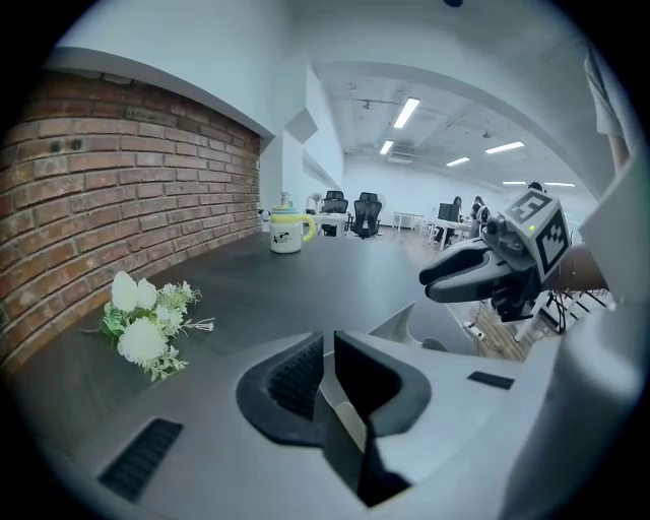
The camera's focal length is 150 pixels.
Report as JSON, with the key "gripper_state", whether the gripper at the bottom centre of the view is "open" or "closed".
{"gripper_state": "open"}
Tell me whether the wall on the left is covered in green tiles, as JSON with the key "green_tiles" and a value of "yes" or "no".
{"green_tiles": "no"}
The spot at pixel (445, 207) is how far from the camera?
3.39 meters
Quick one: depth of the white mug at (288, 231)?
0.52 meters
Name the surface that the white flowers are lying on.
a dark tabletop
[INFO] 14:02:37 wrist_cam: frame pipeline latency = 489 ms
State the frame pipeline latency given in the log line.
489 ms
